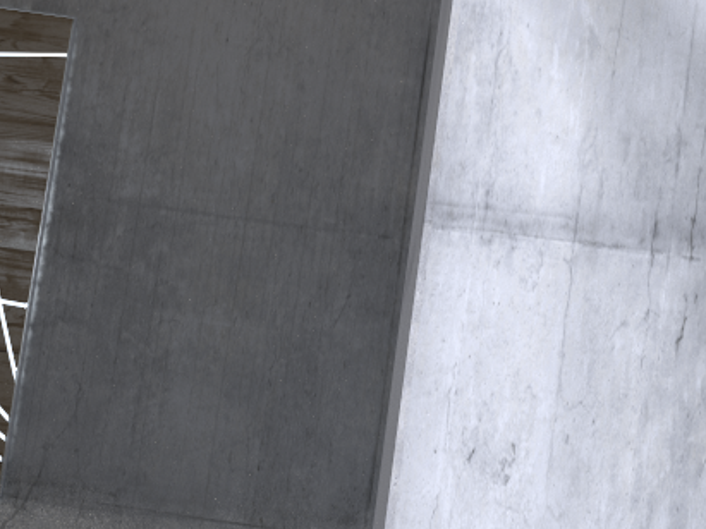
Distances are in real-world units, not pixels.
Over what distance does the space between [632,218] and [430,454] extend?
273mm

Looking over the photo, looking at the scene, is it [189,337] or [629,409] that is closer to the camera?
[629,409]

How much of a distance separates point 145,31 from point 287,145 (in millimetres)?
579

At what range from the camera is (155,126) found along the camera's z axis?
4.84 m

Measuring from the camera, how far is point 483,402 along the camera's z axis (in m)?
1.29

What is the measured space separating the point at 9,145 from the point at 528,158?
3.68 m

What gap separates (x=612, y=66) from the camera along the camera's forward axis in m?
1.34

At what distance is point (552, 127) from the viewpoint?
133 centimetres

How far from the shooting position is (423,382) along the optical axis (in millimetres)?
1289

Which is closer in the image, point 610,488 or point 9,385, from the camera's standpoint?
point 610,488

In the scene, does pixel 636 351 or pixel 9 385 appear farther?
pixel 9 385

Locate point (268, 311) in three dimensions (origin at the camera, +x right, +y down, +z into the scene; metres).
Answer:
(-0.26, 0.15, 4.74)

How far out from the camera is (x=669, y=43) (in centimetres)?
135

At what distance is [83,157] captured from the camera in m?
4.82

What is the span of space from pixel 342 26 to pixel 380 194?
0.56 meters

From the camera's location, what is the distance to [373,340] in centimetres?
472

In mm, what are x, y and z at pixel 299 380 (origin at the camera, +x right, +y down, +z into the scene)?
(-165, 364, 4698)

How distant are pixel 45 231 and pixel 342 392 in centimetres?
105

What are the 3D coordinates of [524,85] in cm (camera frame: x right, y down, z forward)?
(15, -16, 134)

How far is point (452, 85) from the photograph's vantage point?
134 centimetres

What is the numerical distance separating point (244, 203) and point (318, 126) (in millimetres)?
342
